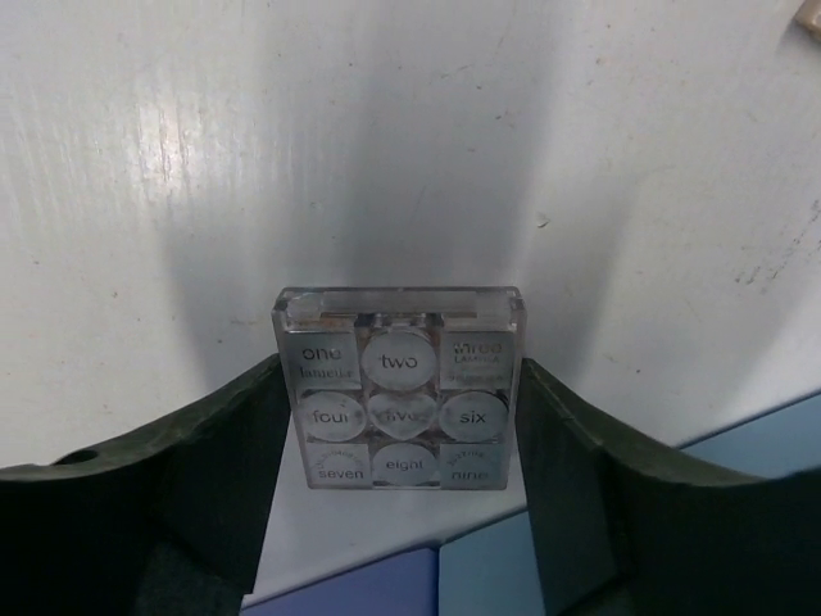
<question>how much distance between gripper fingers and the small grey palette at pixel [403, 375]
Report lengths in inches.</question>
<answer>Approximately 0.6 inches.</answer>
